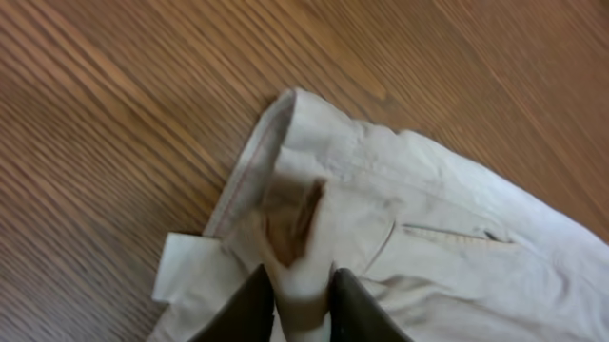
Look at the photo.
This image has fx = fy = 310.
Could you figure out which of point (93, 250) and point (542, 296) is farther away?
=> point (542, 296)
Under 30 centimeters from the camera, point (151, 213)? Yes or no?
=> yes
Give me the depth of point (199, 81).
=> about 18.9 centimeters
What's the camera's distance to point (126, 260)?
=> about 17.1 centimeters
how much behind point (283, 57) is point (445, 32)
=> about 4.3 centimeters
